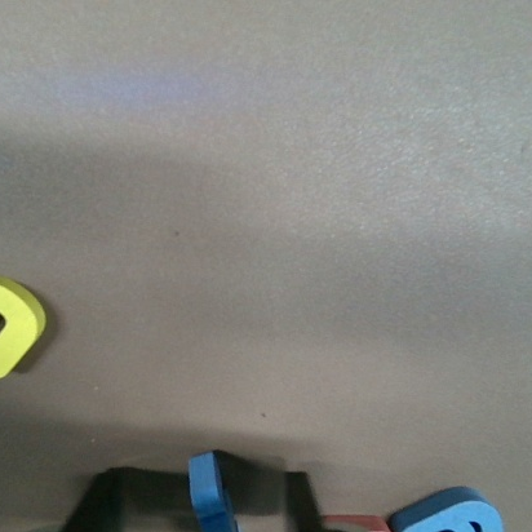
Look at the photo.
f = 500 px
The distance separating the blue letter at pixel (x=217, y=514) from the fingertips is 2.6 cm.
